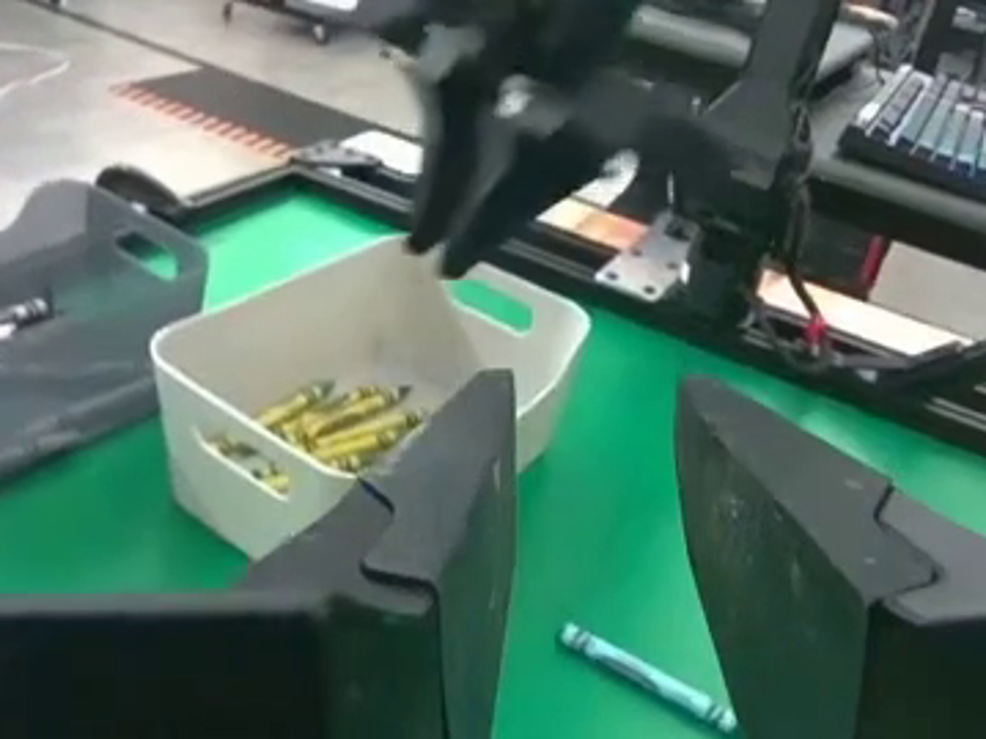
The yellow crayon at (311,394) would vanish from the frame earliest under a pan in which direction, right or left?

right

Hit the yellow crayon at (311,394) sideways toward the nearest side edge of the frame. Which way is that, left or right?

left

